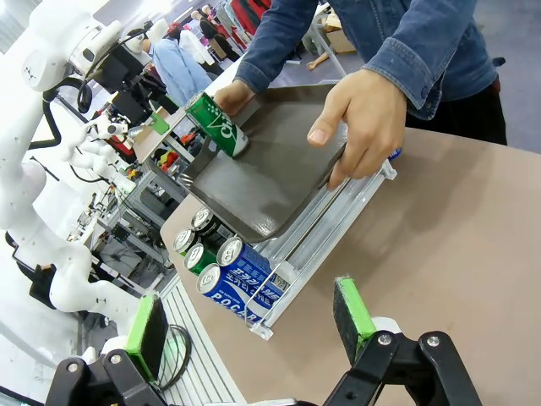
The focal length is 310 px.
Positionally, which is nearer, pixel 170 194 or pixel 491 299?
pixel 491 299

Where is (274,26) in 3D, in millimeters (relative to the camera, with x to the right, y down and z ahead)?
(8, -410, 602)

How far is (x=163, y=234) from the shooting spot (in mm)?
1032

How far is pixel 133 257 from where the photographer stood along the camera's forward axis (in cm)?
316.5

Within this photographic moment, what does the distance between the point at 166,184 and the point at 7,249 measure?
7.834 feet

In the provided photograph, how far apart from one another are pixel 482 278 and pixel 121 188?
8.386 feet

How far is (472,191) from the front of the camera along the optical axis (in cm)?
40.6

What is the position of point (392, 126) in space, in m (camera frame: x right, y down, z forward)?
(0.139, -0.096, 0.323)

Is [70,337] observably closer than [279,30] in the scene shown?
No

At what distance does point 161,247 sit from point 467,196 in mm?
2878

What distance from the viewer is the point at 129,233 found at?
106.22 inches

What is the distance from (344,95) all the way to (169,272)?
8.901ft

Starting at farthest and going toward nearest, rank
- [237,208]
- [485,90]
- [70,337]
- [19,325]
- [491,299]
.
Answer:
1. [70,337]
2. [19,325]
3. [485,90]
4. [237,208]
5. [491,299]

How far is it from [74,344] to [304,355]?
3.58m

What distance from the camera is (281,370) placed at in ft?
1.43

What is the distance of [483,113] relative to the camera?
1.950ft

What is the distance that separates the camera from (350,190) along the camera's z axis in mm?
578

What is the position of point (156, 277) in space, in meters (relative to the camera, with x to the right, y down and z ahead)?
(-1.114, 0.659, 2.816)

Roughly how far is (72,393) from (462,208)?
0.49 meters

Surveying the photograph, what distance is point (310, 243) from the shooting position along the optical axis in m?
0.56

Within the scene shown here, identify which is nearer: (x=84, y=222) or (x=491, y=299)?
(x=491, y=299)

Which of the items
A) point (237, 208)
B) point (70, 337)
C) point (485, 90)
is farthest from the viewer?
point (70, 337)

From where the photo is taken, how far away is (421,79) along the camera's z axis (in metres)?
0.31
